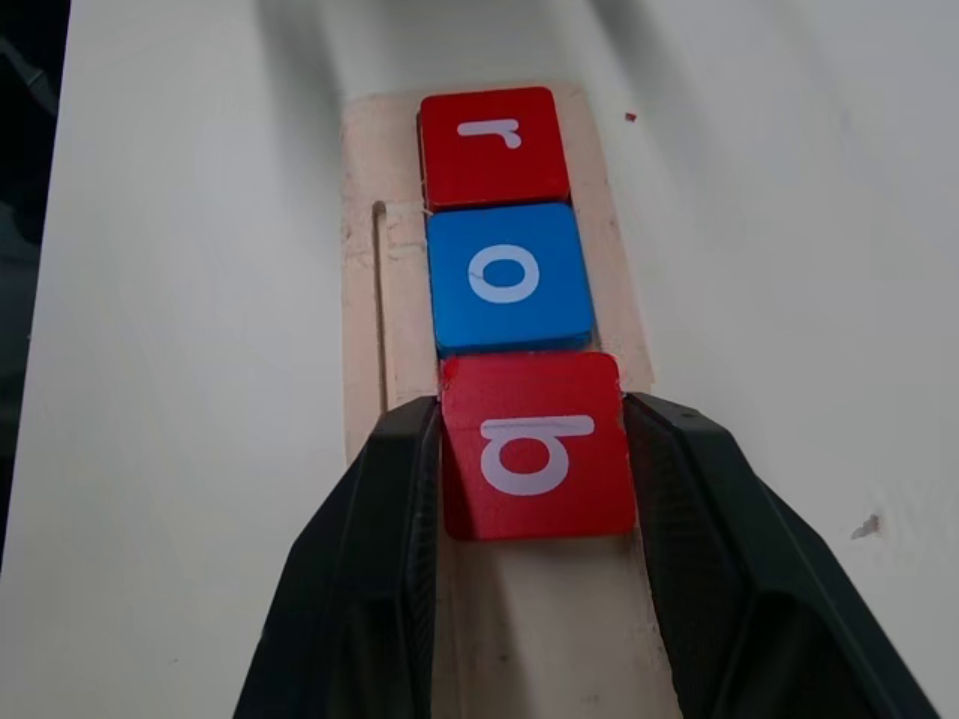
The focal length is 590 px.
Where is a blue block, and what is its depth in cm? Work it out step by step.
Location: (507, 270)
Endpoints: (432, 286), (584, 274)
Apparent size = sqrt((584 - 432)^2 + (286 - 274)^2) = 152 px
Actual size: about 2.8 cm
Depth = focal length * actual size / apparent size = 590 * 2.8 / 152 = 10.9 cm
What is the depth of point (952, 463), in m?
0.108
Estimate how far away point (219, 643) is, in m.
0.098
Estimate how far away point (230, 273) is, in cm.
12.2
